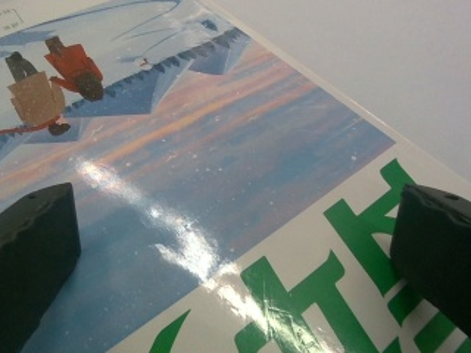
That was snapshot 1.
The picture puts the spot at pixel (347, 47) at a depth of 18.6 cm.
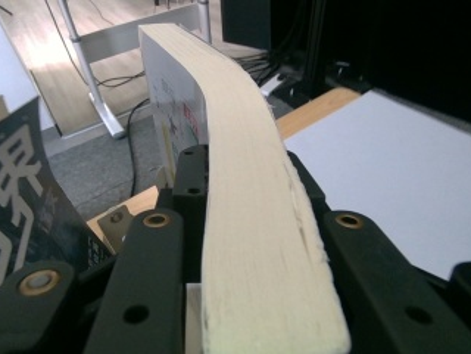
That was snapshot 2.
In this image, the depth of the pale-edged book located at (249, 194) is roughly 7.8 cm.
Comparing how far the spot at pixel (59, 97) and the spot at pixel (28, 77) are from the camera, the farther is the spot at pixel (59, 97).
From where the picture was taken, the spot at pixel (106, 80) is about 206.6 cm away.
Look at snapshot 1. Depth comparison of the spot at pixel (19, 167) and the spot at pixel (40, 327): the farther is the spot at pixel (19, 167).
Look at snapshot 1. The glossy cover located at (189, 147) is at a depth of 11.5 cm.
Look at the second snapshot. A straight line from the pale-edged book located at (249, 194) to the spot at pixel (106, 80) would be 226.1 cm long.
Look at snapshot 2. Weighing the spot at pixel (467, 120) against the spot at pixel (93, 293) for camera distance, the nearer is the spot at pixel (93, 293).
